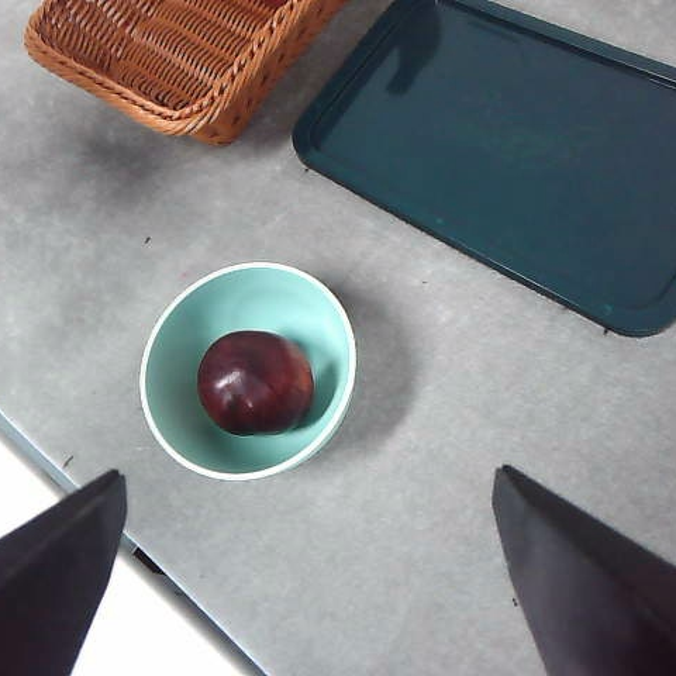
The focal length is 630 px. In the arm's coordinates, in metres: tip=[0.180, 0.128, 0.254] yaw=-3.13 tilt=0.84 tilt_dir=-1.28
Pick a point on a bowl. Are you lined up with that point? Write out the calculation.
Bowl: at (272, 299)
Spot straight below the gripper: (438, 573)
Offset right in the image: about -0.082 m
Offset up in the image: about 0.151 m
Image right, in the arm's axes = (cos(yaw), sin(yaw)) = (cos(-3.13), sin(-3.13)) = (-1.000, -0.012)
Image up, in the arm's axes = (-sin(yaw), cos(yaw)) = (0.012, -1.000)
Move = offset right * image right + offset up * image up = -0.082 * (-1.000, -0.012) + 0.151 * (0.012, -1.000) = (0.084, -0.150) m
New position = tip + move = (0.180, 0.128) + (0.084, -0.150) = (0.264, -0.022) m
Length of the move = sqrt(0.084^2 + (-0.150)^2) = 0.172 m
Lined up (within 0.02 m)? 0.172 >= 0.02, so no
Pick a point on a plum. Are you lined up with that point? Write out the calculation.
Plum: at (254, 382)
Spot straight below the gripper: (438, 573)
Offset right in the image: about -0.080 m
Offset up in the image: about 0.089 m
Image right, in the arm's axes = (cos(yaw), sin(yaw)) = (cos(-3.13), sin(-3.13)) = (-1.000, -0.012)
Image up, in the arm's axes = (-sin(yaw), cos(yaw)) = (0.012, -1.000)
Move = offset right * image right + offset up * image up = -0.080 * (-1.000, -0.012) + 0.089 * (0.012, -1.000) = (0.081, -0.088) m
New position = tip + move = (0.180, 0.128) + (0.081, -0.088) = (0.261, 0.040) m
Length of the move = sqrt(0.081^2 + (-0.088)^2) = 0.120 m
Lined up (within 0.02 m)? 0.120 >= 0.02, so no
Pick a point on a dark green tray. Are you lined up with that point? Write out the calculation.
Dark green tray: at (524, 157)
Spot straight below the gripper: (438, 573)
Offset right in the image: about 0.072 m
Offset up in the image: about 0.238 m
Image right, in the arm's axes = (cos(yaw), sin(yaw)) = (cos(-3.13), sin(-3.13)) = (-1.000, -0.012)
Image up, in the arm's axes = (-sin(yaw), cos(yaw)) = (0.012, -1.000)
Move = offset right * image right + offset up * image up = 0.072 * (-1.000, -0.012) + 0.238 * (0.012, -1.000) = (-0.069, -0.239) m
New position = tip + move = (0.180, 0.128) + (-0.069, -0.239) = (0.111, -0.111) m
Length of the move = sqrt((-0.069)^2 + (-0.239)^2) = 0.249 m
Lined up (within 0.02 m)? 0.249 >= 0.02, so no
